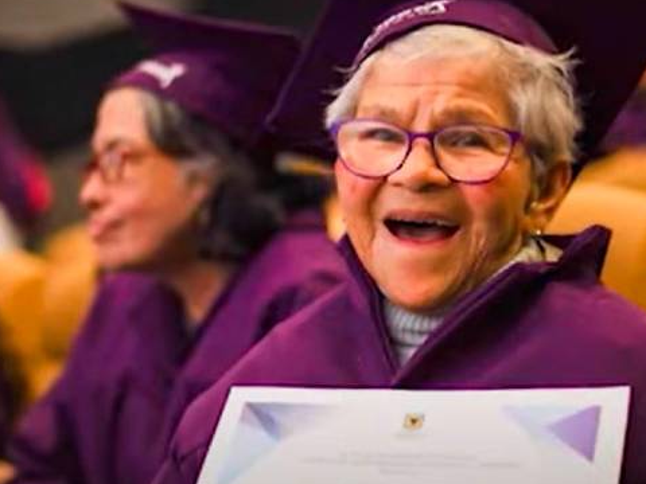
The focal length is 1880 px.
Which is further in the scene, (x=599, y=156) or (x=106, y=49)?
(x=106, y=49)

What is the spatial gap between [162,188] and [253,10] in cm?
634

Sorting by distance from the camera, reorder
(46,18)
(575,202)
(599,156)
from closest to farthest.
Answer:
1. (599,156)
2. (575,202)
3. (46,18)

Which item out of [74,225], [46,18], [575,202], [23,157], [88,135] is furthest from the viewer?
[46,18]

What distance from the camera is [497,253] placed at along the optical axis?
178 cm

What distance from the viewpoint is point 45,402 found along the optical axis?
289 cm

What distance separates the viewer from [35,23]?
11334mm

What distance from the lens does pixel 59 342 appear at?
13.1 feet

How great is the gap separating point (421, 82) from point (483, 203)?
5.0 inches

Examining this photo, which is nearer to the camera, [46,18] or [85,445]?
[85,445]

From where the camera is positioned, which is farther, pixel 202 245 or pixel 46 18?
pixel 46 18

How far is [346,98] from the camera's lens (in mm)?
1849

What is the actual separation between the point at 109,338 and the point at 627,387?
146cm

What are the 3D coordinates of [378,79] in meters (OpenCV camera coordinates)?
(0.05, -0.16, 1.81)

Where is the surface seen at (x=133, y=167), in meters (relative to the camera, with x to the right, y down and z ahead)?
(-0.27, -0.11, 2.67)

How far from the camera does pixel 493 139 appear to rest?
176 cm

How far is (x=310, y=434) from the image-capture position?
5.40ft

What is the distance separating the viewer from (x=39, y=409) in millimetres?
2886

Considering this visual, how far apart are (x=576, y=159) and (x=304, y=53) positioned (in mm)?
313

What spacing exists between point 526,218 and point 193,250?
99 centimetres

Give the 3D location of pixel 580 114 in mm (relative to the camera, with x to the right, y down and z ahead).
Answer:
(262, -129, 1903)

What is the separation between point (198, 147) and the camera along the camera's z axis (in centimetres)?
269

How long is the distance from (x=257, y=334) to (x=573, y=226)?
447 mm
